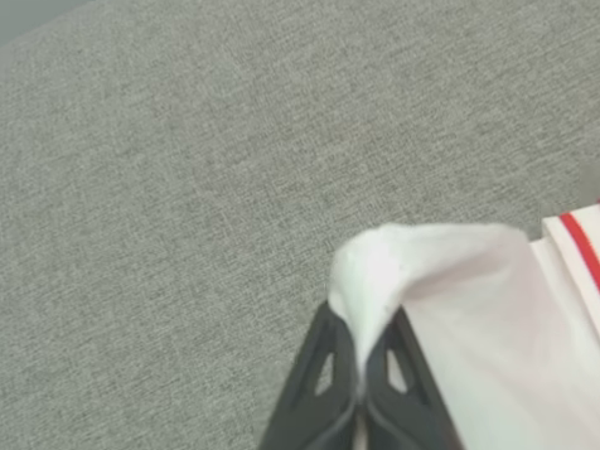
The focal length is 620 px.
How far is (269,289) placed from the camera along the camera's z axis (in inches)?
7.79

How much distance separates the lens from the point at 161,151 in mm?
234

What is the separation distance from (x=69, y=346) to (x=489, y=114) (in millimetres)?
161

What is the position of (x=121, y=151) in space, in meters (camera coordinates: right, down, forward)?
(-0.067, -0.027, 0.240)

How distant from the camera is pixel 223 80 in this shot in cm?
24.2

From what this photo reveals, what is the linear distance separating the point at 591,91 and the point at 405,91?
61 millimetres

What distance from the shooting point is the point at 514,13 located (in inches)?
8.62

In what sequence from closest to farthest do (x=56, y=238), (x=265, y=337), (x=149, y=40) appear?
(x=265, y=337) < (x=56, y=238) < (x=149, y=40)

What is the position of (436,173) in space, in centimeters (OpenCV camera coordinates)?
(4.5, -1.7, 20.0)

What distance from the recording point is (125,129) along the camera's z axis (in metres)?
0.245

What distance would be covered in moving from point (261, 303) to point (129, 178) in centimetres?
7.5

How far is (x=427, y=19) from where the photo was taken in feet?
0.748

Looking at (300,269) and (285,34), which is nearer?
(300,269)

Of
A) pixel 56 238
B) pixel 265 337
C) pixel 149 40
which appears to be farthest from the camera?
pixel 149 40

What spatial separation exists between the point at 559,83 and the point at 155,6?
0.174 meters

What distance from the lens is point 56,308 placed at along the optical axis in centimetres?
21.7

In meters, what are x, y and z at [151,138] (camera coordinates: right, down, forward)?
(-0.056, -0.033, 0.239)

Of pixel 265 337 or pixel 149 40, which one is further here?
pixel 149 40

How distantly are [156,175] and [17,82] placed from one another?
0.100 m

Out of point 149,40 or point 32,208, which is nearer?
point 32,208

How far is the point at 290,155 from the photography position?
0.714ft

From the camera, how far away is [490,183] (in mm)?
193

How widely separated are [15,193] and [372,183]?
14.1 centimetres
